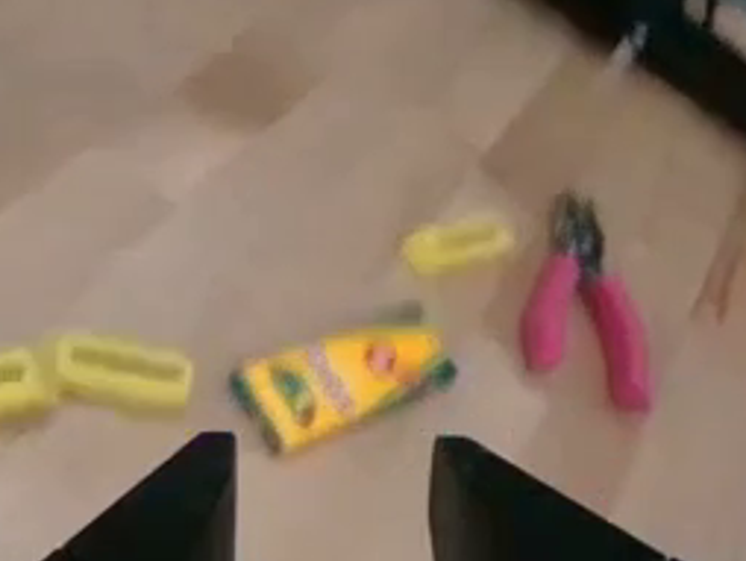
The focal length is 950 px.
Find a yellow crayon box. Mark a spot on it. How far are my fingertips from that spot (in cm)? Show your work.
Where the fingertips would meet: pixel (328, 476), depth ≈ 11.0 cm
Yellow crayon box: pixel (312, 389), depth ≈ 38.9 cm
Forward = object depth - fingertip depth = 38.9 - 11.0 = 27.9 cm
Right of the fingertips ≈ 1.9 cm
Down from the fingertips ≈ 1.3 cm
Distance = sqrt(forward^2 + right^2 + down^2) = sqrt(27.9^2 + 1.9^2 + 1.3^2) = 28.0 cm
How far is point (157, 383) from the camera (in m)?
0.364
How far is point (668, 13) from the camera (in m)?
0.658
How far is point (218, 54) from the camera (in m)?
0.505
